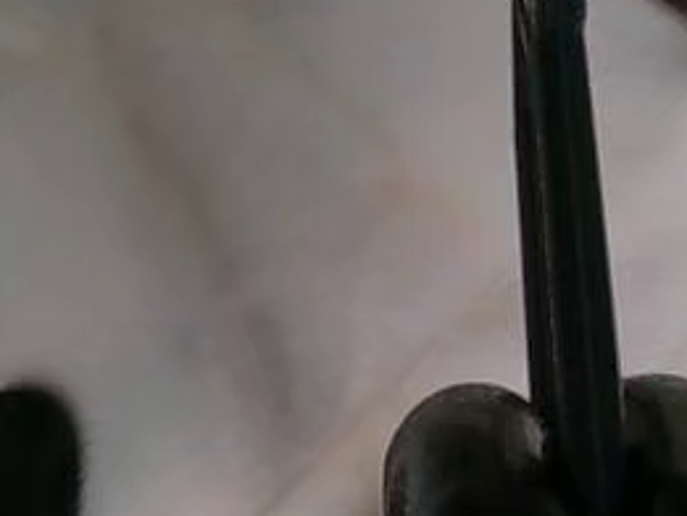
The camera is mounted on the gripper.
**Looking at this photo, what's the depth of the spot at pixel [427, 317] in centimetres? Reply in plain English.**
It's 61.2 centimetres away.

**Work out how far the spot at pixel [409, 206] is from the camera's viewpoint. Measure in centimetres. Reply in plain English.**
It's about 61.9 centimetres away.

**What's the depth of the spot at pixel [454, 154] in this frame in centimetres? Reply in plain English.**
Close to 61.9 centimetres.

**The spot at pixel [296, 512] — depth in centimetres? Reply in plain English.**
I'd estimate 60.9 centimetres.

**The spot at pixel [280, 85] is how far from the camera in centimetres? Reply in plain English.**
The spot at pixel [280, 85] sits about 63.1 centimetres away.

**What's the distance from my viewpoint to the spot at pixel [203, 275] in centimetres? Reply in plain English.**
62.7 centimetres, roughly.

